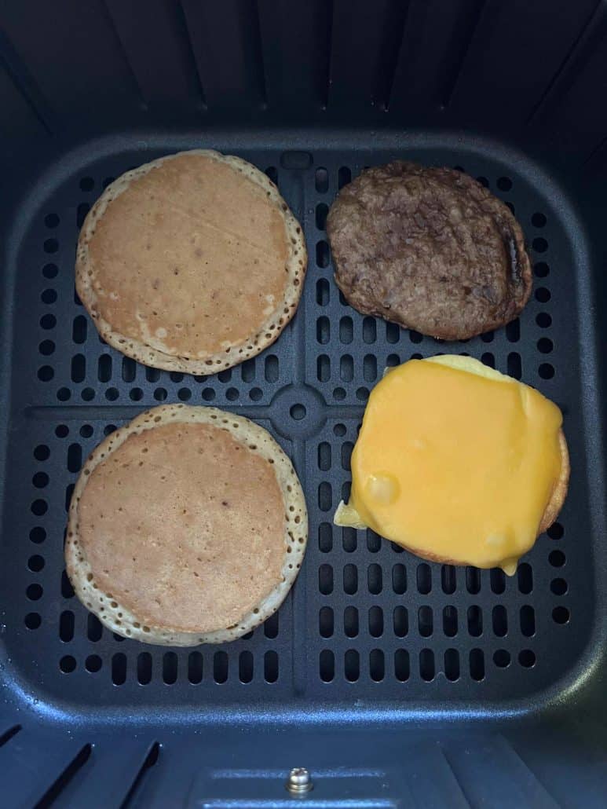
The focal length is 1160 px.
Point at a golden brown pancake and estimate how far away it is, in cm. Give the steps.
Location: (185, 528)
Edges: (95, 613), (274, 441)
Span in pixels = sqrt((274 - 95)^2 + (613 - 441)^2) = 248 px
True span ≈ 9.5 cm
Distance = focal length * true span / span in pixels = 1160 * 9.5 / 248 = 44.4 cm
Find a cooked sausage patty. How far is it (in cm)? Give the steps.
Location: (429, 250)
Edges: (332, 206), (528, 298)
Span in pixels = sqrt((528 - 332)^2 + (298 - 206)^2) = 217 px
True span ≈ 8.5 cm
Distance = focal length * true span / span in pixels = 1160 * 8.5 / 217 = 45.4 cm
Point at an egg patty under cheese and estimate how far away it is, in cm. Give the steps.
Location: (456, 462)
Edges: (354, 449), (564, 478)
Span in pixels = sqrt((564 - 354)^2 + (478 - 449)^2) = 212 px
True span ≈ 7.9 cm
Distance = focal length * true span / span in pixels = 1160 * 7.9 / 212 = 43.2 cm
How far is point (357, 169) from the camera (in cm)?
47.5
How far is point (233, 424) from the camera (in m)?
0.452
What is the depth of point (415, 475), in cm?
43.2
